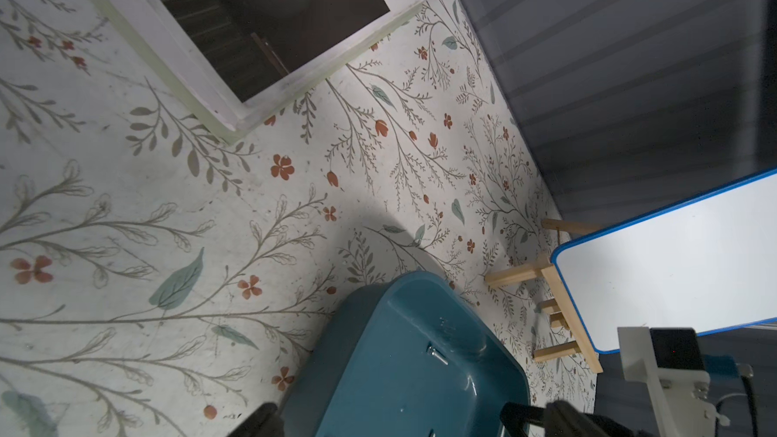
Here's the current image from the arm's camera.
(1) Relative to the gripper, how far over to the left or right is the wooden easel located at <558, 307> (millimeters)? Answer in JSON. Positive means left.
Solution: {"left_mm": -191}
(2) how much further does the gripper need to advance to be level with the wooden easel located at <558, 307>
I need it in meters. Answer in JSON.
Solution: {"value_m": 0.245}
